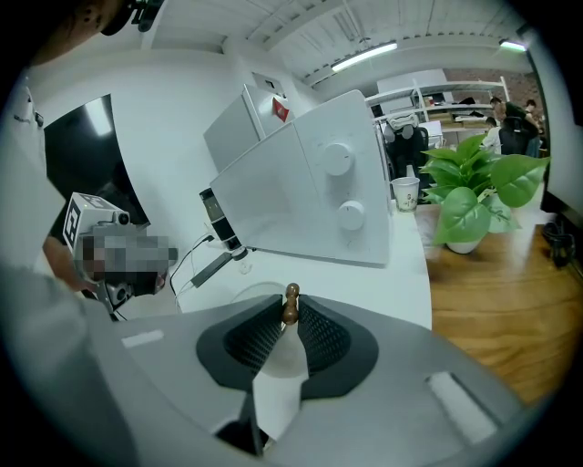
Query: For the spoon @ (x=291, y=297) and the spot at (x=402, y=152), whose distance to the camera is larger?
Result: The spot at (x=402, y=152)
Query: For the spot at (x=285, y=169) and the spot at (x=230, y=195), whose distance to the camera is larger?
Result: The spot at (x=230, y=195)
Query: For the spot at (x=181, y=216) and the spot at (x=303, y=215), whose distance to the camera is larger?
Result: The spot at (x=181, y=216)
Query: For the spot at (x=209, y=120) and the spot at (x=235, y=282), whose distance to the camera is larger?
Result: The spot at (x=209, y=120)
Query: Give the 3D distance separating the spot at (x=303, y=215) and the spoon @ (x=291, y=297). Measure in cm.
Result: 16.2 centimeters
